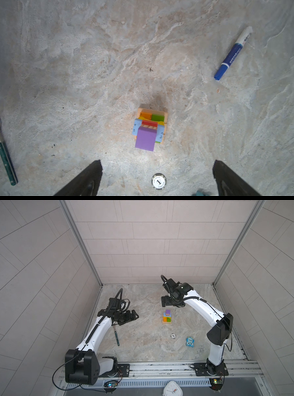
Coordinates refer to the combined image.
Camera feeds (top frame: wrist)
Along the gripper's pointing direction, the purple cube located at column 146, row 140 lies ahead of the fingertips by seven centimetres.
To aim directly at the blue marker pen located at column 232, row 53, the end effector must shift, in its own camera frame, up.
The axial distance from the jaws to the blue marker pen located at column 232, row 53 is twenty-two centimetres.
